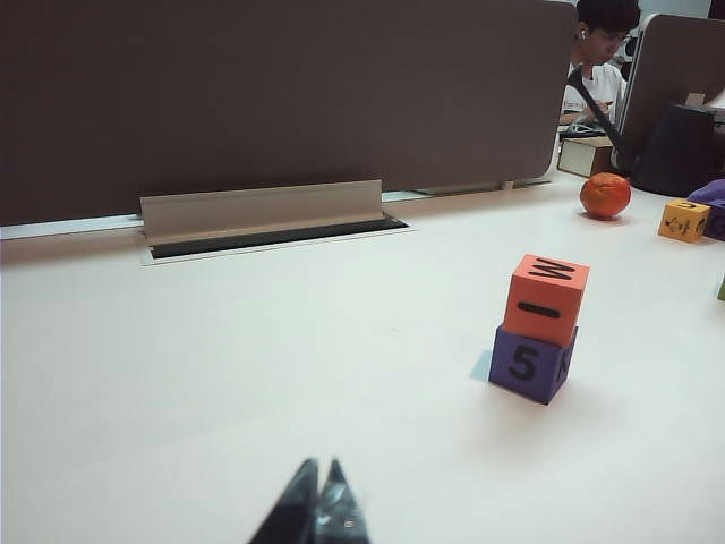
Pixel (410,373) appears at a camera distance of 17.3 inches.
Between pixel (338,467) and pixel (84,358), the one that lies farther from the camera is pixel (84,358).
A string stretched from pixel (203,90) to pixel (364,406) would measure 20.1 inches.
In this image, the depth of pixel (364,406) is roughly 15.6 inches.
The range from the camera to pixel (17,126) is 24.5 inches.
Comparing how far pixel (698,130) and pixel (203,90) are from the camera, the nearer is pixel (203,90).
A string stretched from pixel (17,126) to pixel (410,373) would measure 22.1 inches.
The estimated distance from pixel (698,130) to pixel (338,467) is 40.1 inches.
